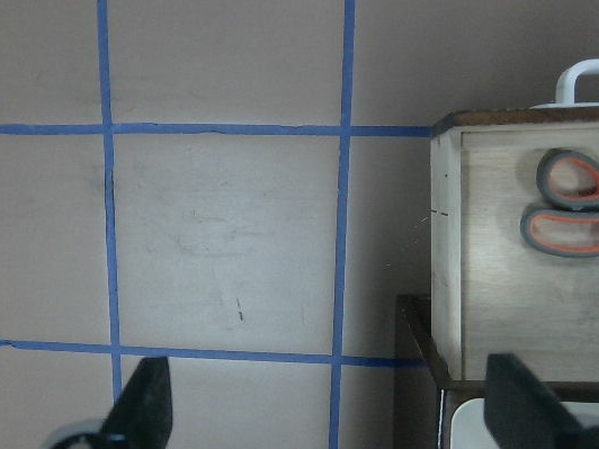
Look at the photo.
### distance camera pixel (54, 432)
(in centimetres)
58.4 cm

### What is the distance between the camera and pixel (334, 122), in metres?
0.515 m

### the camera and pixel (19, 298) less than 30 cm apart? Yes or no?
no

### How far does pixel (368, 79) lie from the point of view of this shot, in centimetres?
50.7 cm

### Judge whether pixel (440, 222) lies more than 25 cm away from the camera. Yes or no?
yes

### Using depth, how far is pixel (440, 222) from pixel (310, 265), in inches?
6.5 in

